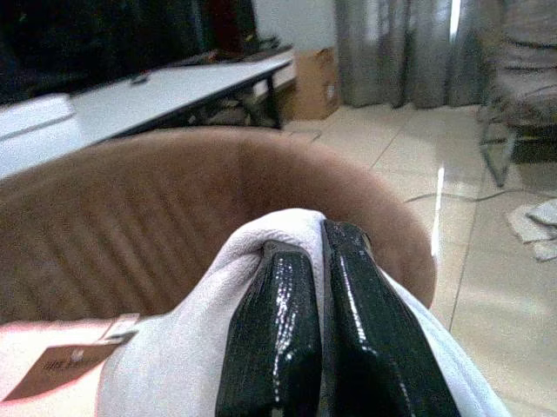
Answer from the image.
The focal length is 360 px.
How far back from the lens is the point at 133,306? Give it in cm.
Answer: In camera coordinates, the point at 133,306 has a depth of 57.2 centimeters.
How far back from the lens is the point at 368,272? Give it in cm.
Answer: In camera coordinates, the point at 368,272 has a depth of 7.3 centimeters.
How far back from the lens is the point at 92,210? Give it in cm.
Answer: In camera coordinates, the point at 92,210 has a depth of 56.3 centimeters.
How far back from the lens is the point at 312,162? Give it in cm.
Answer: In camera coordinates, the point at 312,162 has a depth of 54.8 centimeters.
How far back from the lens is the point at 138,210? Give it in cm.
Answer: In camera coordinates, the point at 138,210 has a depth of 57.4 centimeters.
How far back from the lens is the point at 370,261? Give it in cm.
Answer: In camera coordinates, the point at 370,261 has a depth of 7.8 centimeters.
